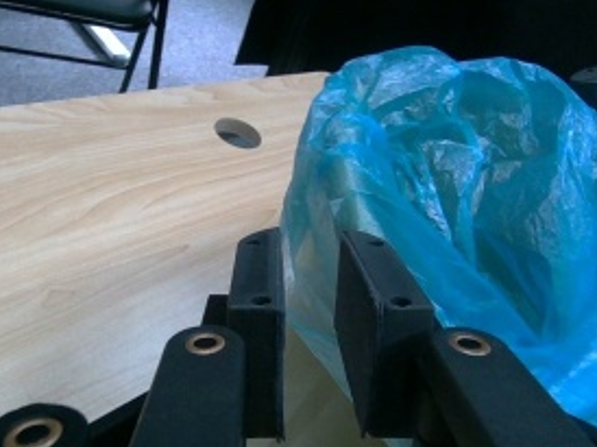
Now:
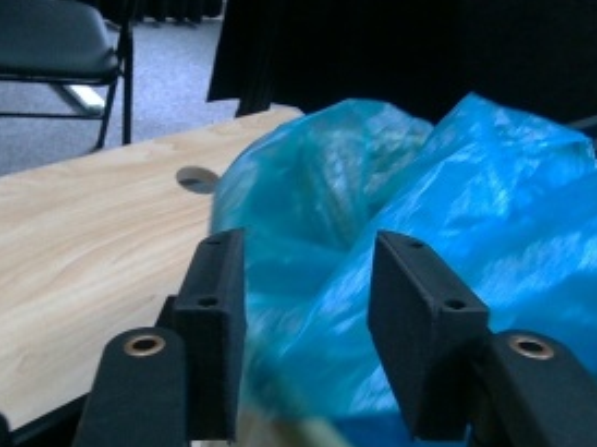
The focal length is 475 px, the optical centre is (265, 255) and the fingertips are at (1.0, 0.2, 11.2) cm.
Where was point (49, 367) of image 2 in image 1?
[76, 305]
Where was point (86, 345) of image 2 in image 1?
[116, 287]
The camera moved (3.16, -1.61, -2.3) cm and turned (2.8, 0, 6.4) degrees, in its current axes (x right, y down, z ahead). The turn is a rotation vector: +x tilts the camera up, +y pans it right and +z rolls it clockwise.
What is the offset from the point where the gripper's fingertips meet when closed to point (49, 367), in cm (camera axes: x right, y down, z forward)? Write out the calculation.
Match in image 1: (76, 305)
Lens distortion: small
Corrected for the turn = (76, 305) rotated by (-2.8, 0, -6.4) degrees = (83, 350)
Shift in x = 83 - 49 = 34 px
Pixels from centre = 83 - 265 = -182 px
Depth = (focal length * move right - pixels from centre * move ahead) / shift = (475 * 3.16 - (-182) * (-2.3)) / 34 = (1501 - 418.6) / 34 = 1082.4 / 34 = 31.8 cm
Right of the camera = (x - centre x) * depth / focal length = (49 - 265) * 31.8 / 475 = -14.5 cm
Down from the camera = (y - centre y) * depth / focal length = (367 - 255) * 31.8 / 475 = 7.5 cm
From the fingertips = (right, down, depth) - fingertips = (-14.5, 7.5, 31.8) - (1.0, 0.2, 11.2) = (-15.5, 7.3, 20.6) cm
Is that point where the fingertips would close? no
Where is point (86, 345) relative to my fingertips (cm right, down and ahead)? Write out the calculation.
Match in image 1: (116, 287)
Lens distortion: small
Corrected for the turn = (116, 287) rotated by (-2.8, 0, -6.4) degrees = (121, 327)
Shift in x = 121 - 86 = 35 px
Pixels from centre = 121 - 265 = -144 px
Depth = (focal length * move right - pixels from centre * move ahead) / shift = (475 * 3.16 - (-144) * (-2.3)) / 35 = (1501 - 331.2) / 35 = 1169.8 / 35 = 33.4 cm
Right of the camera = (x - centre x) * depth / focal length = (86 - 265) * 33.4 / 475 = -12.6 cm
Down from the camera = (y - centre y) * depth / focal length = (345 - 255) * 33.4 / 475 = 6.3 cm
From the fingertips = (right, down, depth) - fingertips = (-12.6, 6.3, 33.4) - (1.0, 0.2, 11.2) = (-13.6, 6.1, 22.2) cm
Is that point where the fingertips would close? no
